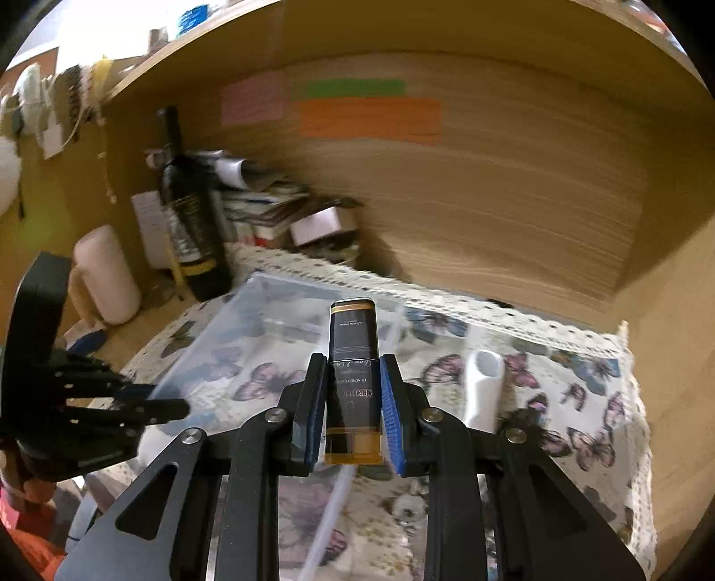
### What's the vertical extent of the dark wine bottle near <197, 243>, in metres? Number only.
0.233

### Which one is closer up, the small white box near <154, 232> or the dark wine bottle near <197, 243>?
dark wine bottle

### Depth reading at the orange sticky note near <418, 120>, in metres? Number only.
0.294

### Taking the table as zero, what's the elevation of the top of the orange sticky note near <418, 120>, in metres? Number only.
0.252

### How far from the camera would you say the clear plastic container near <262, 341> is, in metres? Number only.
0.306

